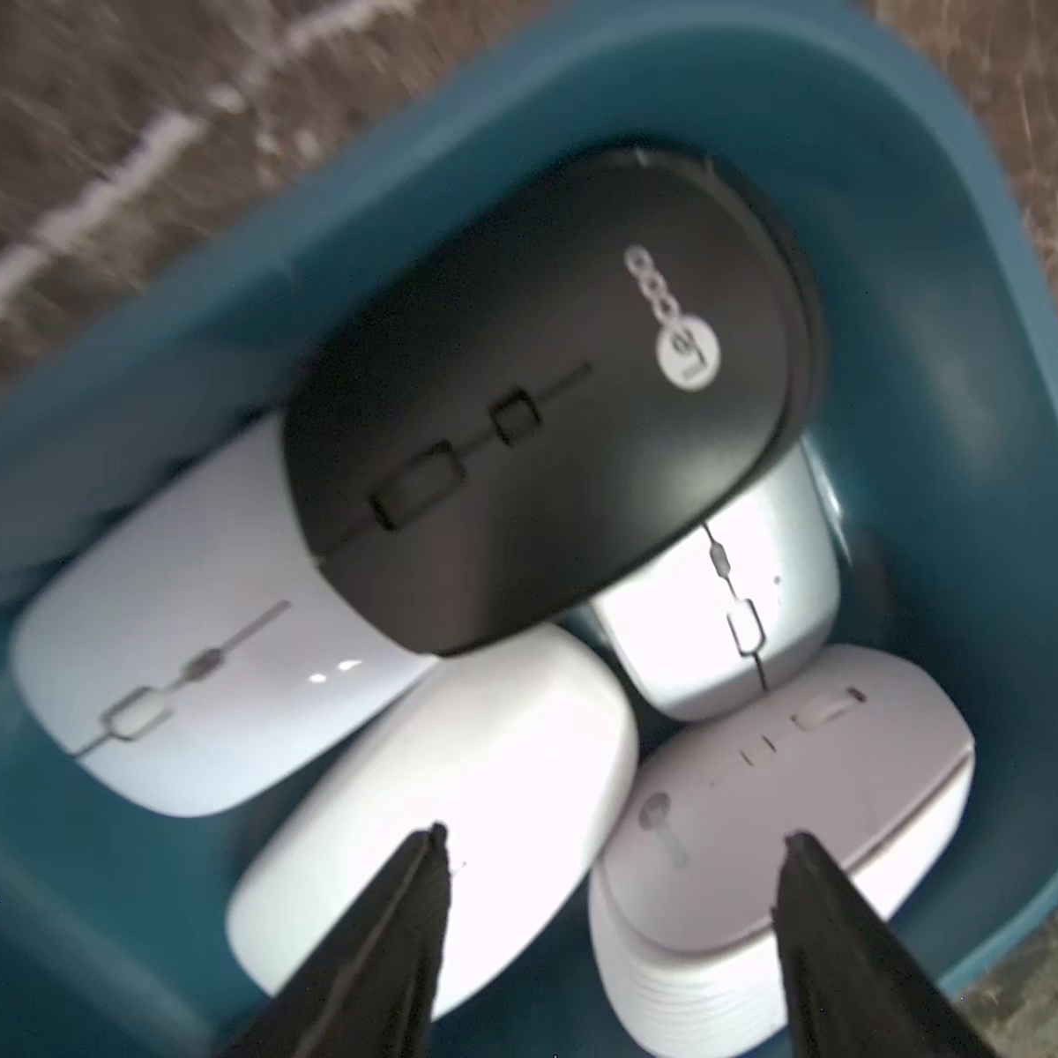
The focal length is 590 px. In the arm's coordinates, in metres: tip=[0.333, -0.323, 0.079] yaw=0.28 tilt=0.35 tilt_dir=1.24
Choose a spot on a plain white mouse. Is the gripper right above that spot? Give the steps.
Plain white mouse: at (477, 779)
Where the gripper would land: (577, 742)
Offset right in the picture ~ -0.021 m
Offset up in the picture ~ -0.004 m
Picture right, in the arm's axes = (cos(yaw), sin(yaw)) = (cos(0.28), sin(0.28)) = (0.961, 0.276)
Picture up, in the arm's axes = (-sin(yaw), cos(yaw)) = (-0.276, 0.961)
Move = offset right * picture right + offset up * picture up = -0.021 * (0.961, 0.276) + (-0.004) * (-0.276, 0.961) = (-0.019, -0.010) m
Target = tip + move = (0.333, -0.323) + (-0.019, -0.010) = (0.314, -0.333) m
Length of the move = sqrt((-0.019)**2 + (-0.010)**2) = 0.021 m
Lined up (within 0.02 m)? 0.021 >= 0.02, so no
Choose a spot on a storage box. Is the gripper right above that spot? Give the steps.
Storage box: at (972, 386)
Where the gripper would land: (577, 742)
Offset right in the picture ~ 0.065 m
Offset up in the picture ~ 0.070 m
Picture right, in the arm's axes = (cos(yaw), sin(yaw)) = (cos(0.28), sin(0.28)) = (0.961, 0.276)
Picture up, in the arm's axes = (-sin(yaw), cos(yaw)) = (-0.276, 0.961)
Move = offset right * picture right + offset up * picture up = 0.065 * (0.961, 0.276) + 0.070 * (-0.276, 0.961) = (0.043, 0.085) m
Target = tip + move = (0.333, -0.323) + (0.043, 0.085) = (0.376, -0.238) m
Length of the move = sqrt(0.043**2 + 0.085**2) = 0.095 m
Lined up (within 0.02 m)? 0.095 >= 0.02, so no
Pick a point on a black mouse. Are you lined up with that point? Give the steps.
Black mouse: at (552, 413)
Where the gripper would land: (577, 742)
Offset right in the picture ~ -0.007 m
Offset up in the picture ~ 0.066 m
Picture right, in the arm's axes = (cos(yaw), sin(yaw)) = (cos(0.28), sin(0.28)) = (0.961, 0.276)
Picture up, in the arm's axes = (-sin(yaw), cos(yaw)) = (-0.276, 0.961)
Move = offset right * picture right + offset up * picture up = -0.007 * (0.961, 0.276) + 0.066 * (-0.276, 0.961) = (-0.025, 0.061) m
Target = tip + move = (0.333, -0.323) + (-0.025, 0.061) = (0.308, -0.262) m
Length of the move = sqrt((-0.025)**2 + 0.061**2) = 0.066 m
Lined up (within 0.02 m)? 0.066 >= 0.02, so no
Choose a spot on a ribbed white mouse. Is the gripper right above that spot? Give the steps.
Ribbed white mouse: at (838, 760)
Where the gripper would land: (577, 742)
Offset right in the picture ~ 0.054 m
Offset up in the picture ~ -0.003 m
Picture right, in the arm's axes = (cos(yaw), sin(yaw)) = (cos(0.28), sin(0.28)) = (0.961, 0.276)
Picture up, in the arm's axes = (-sin(yaw), cos(yaw)) = (-0.276, 0.961)
Move = offset right * picture right + offset up * picture up = 0.054 * (0.961, 0.276) + (-0.003) * (-0.276, 0.961) = (0.053, 0.012) m
Target = tip + move = (0.333, -0.323) + (0.053, 0.012) = (0.386, -0.311) m
Length of the move = sqrt(0.053**2 + 0.012**2) = 0.054 m
Lined up (within 0.02 m)? 0.054 >= 0.02, so no
